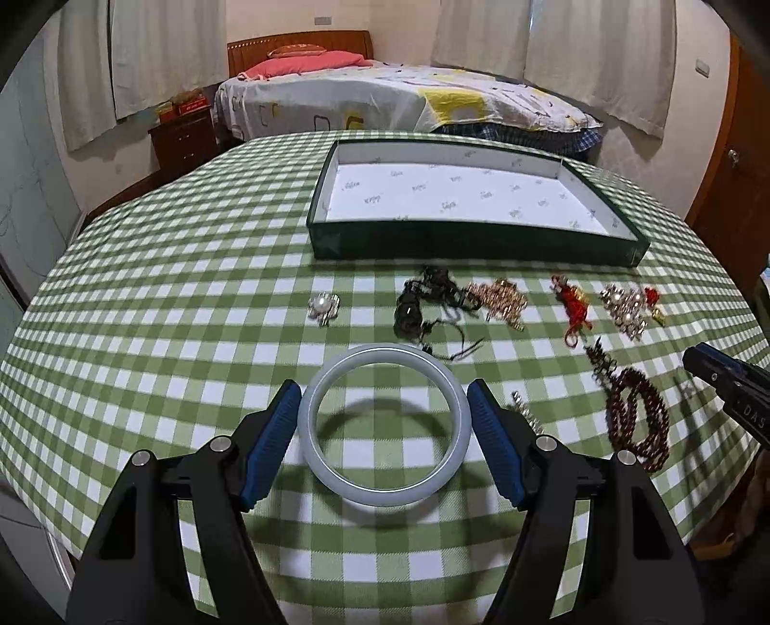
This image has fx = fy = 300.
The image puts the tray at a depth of twenty-eight centimetres.
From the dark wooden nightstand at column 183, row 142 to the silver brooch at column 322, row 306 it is two hundred eleven centimetres.
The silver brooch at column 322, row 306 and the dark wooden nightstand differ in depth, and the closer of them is the silver brooch.
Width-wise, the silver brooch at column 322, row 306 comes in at two centimetres.
